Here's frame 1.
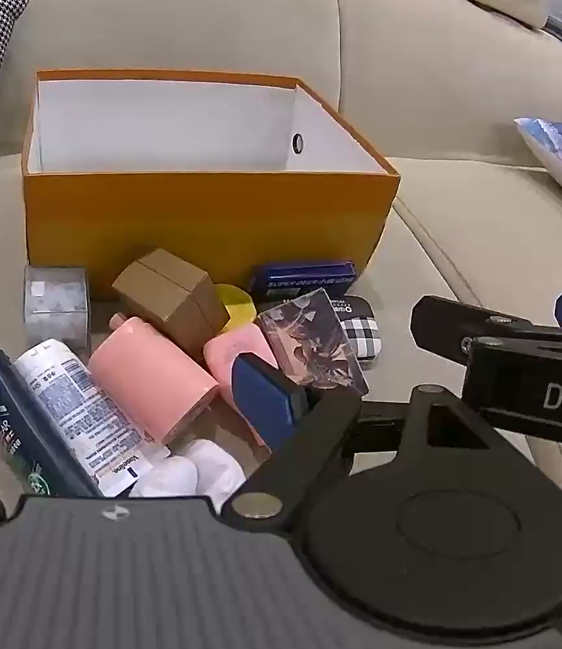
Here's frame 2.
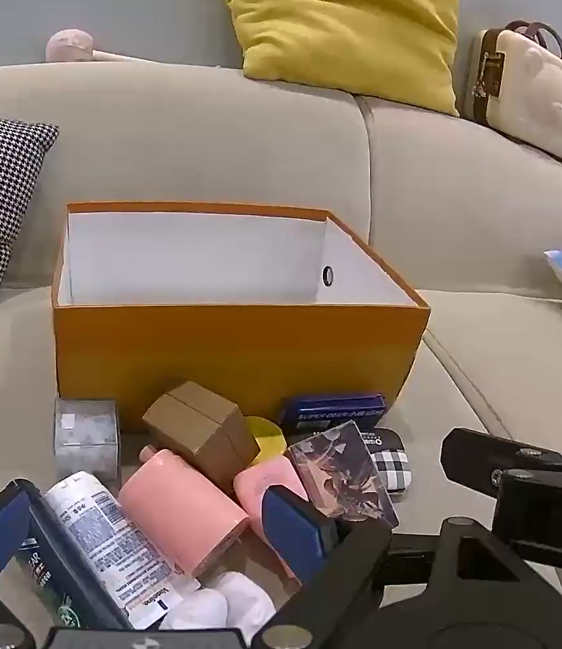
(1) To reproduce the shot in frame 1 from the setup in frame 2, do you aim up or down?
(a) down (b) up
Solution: a
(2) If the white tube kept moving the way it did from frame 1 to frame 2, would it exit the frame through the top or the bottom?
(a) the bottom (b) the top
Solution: a
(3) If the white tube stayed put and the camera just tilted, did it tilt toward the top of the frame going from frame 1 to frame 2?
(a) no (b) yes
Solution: b
